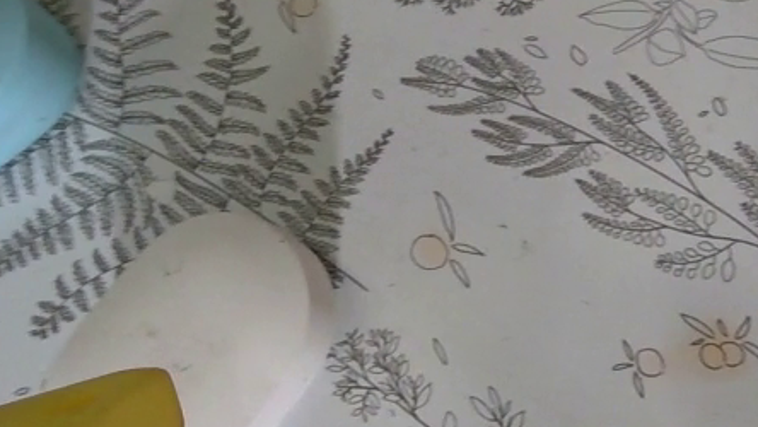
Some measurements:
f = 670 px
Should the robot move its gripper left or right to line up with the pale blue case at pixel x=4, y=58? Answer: left
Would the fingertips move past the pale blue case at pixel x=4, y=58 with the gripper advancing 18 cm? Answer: yes
